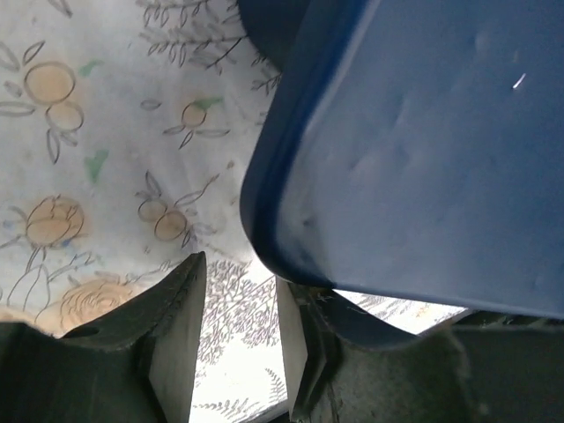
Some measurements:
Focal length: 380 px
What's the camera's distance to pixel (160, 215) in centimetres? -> 13.5 centimetres.
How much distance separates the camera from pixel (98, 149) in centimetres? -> 11.5 centimetres.
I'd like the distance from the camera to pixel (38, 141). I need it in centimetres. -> 10.5 centimetres.
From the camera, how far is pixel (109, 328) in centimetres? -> 7.1 centimetres.
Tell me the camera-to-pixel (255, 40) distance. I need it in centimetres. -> 12.3 centimetres.
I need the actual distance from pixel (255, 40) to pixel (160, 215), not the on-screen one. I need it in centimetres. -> 6.8 centimetres.
